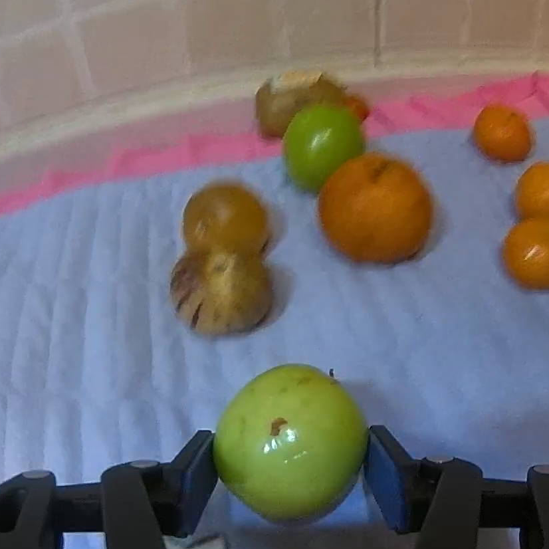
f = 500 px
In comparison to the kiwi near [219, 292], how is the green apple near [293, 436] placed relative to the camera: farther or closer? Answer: closer
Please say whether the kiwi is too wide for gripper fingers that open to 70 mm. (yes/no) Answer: No.
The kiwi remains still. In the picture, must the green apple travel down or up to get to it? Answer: up
